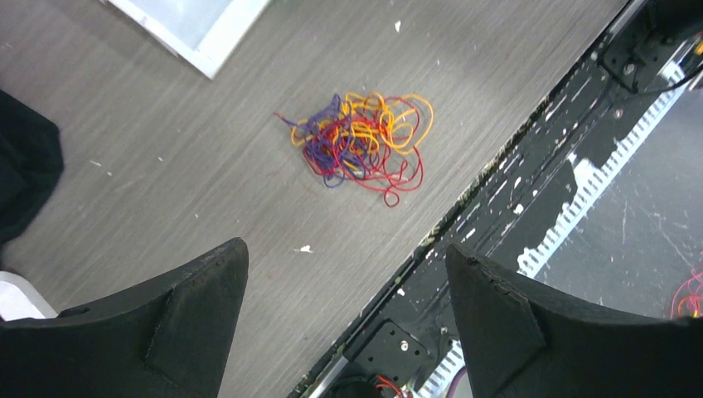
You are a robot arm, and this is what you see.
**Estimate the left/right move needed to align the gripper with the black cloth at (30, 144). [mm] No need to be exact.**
left: 324 millimeters

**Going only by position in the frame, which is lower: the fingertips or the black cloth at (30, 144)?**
the fingertips

